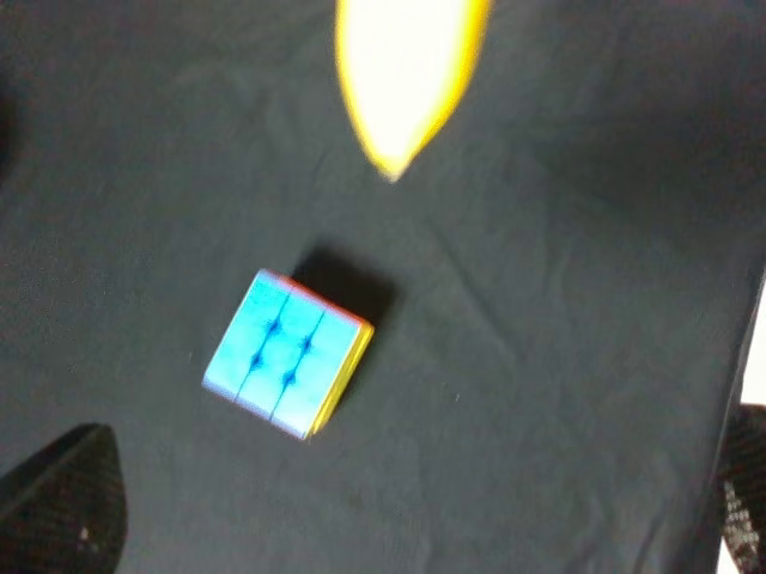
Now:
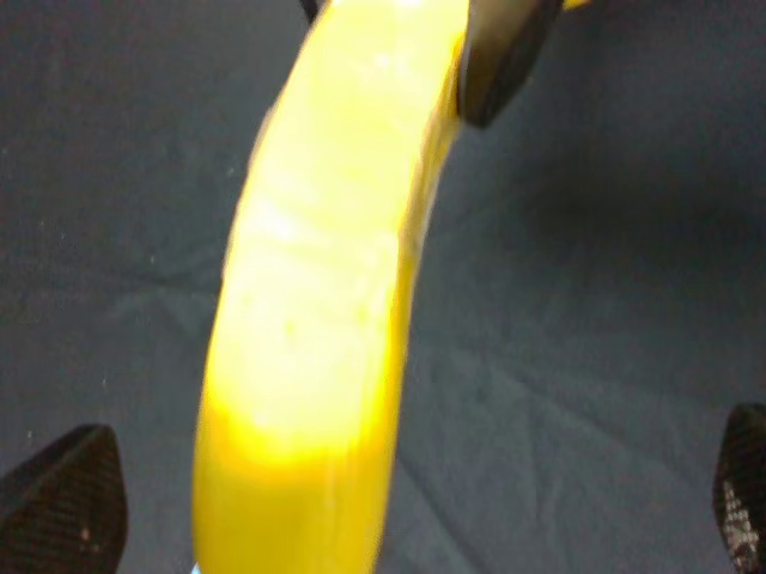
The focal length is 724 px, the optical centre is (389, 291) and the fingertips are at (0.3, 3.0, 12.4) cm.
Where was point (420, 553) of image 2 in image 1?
[441, 304]
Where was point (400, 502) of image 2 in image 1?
[428, 261]
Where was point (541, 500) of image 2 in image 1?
[550, 266]
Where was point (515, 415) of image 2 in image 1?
[535, 193]
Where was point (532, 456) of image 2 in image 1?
[545, 230]
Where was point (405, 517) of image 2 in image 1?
[431, 275]
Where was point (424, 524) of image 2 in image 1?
[446, 281]
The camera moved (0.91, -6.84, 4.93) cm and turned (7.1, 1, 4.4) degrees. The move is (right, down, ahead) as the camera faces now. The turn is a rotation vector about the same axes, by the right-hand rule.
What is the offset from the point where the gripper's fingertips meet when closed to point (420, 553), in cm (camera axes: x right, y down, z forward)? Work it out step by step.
Same point in image 1: (441, 304)
Lens distortion: small
Corrected for the turn = (441, 304) rotated by (-7.1, -1, -4.4) degrees = (433, 391)
Disparity in y = 391 - 553 = -162 px
Pixels from centre = 391 - 291 = 100 px
Depth = (focal length * move down - pixels from centre * move ahead) / disparity = (724 * (-6.84) - 100 * 4.93) / (-162) = (-4952.16 - 493) / (-162) = -5445.16 / (-162) = 33.6 cm
Right of the camera ≈ 1.4 cm
Down from the camera ≈ 12.0 cm
Offset = (right, down, depth) - fingertips = (1.4, 12.0, 33.6) - (0.3, 3.0, 12.4) = (1.1, 9.0, 21.2) cm
Between the fingers? no
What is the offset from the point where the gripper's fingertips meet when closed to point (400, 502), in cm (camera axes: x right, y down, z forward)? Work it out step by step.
Same point in image 1: (428, 261)
Lens distortion: small
Corrected for the turn = (428, 261) rotated by (-7.1, -1, -4.4) degrees = (416, 348)
Disparity in y = 348 - 502 = -154 px
Pixels from centre = 348 - 291 = 57 px
Depth = (focal length * move down - pixels from centre * move ahead) / disparity = (724 * (-6.84) - 57 * 4.93) / (-154) = (-4952.16 - 281.01) / (-154) = -5233.17 / (-154) = 34.0 cm
Right of the camera = (x - centre x) * depth / focal length = (400 - 389) * 34.0 / 724 = 0.5 cm
Down from the camera = (y - centre y) * depth / focal length = (502 - 291) * 34.0 / 724 = 9.9 cm
Offset = (right, down, depth) - fingertips = (0.5, 9.9, 34.0) - (0.3, 3.0, 12.4) = (0.2, 6.9, 21.6) cm
Between the fingers? no
